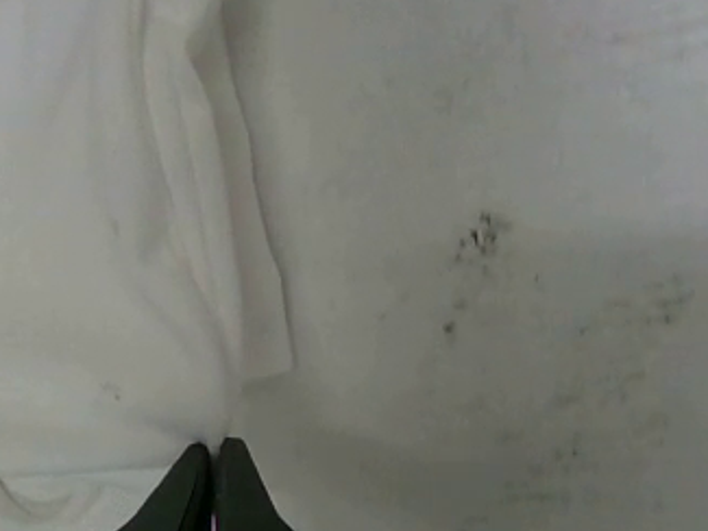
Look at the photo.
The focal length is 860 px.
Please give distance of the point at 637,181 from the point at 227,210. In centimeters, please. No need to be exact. I'd say 8 cm.
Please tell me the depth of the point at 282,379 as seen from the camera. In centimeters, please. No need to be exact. Roughly 18 cm.
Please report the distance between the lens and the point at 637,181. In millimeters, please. Its depth is about 146 mm.
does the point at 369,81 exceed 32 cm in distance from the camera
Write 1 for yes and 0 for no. 0
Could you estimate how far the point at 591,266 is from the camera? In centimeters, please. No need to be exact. Maybe 15 cm.
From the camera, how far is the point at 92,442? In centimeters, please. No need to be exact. It's roughly 19 cm from the lens.
